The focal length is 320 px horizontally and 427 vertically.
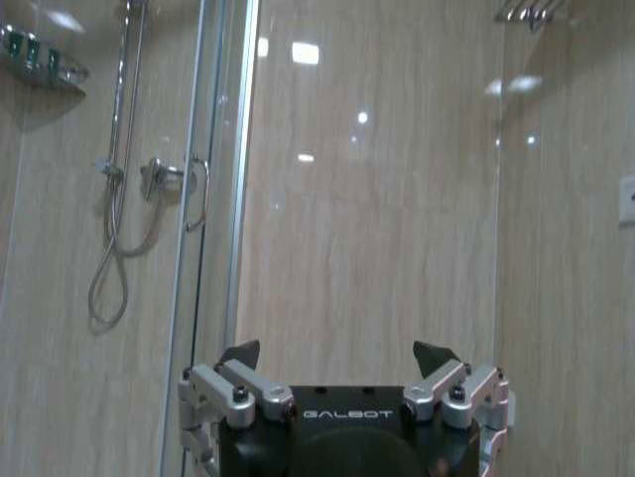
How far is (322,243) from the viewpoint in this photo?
4.387ft

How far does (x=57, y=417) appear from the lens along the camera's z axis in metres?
1.206

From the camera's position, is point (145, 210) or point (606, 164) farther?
point (145, 210)

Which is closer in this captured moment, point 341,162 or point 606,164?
point 606,164

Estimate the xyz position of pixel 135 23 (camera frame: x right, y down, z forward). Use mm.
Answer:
(-767, -672, 1318)

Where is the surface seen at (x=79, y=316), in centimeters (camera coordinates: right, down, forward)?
(-93.7, 21.7, 123.6)

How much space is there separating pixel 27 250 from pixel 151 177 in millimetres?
535

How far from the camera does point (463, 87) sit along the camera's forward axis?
142.6 cm

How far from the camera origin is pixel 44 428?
1200 mm

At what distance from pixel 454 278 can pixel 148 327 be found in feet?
4.129

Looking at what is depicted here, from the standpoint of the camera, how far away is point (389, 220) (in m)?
1.365

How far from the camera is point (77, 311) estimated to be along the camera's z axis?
123.6cm

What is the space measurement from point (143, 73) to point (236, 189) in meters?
0.529

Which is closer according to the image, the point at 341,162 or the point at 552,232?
the point at 552,232

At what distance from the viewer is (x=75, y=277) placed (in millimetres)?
1243

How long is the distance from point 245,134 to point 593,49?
1192mm

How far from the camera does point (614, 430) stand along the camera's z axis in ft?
2.720

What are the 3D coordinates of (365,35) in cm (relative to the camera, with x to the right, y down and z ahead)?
(19.1, -67.4, 140.4)

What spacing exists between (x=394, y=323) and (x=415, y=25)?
982mm

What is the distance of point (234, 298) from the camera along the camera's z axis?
1.281m

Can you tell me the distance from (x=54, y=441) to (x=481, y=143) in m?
1.937

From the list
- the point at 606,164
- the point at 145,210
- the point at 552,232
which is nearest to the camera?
the point at 606,164

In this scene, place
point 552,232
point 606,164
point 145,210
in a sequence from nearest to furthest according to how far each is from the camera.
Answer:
point 606,164 → point 552,232 → point 145,210
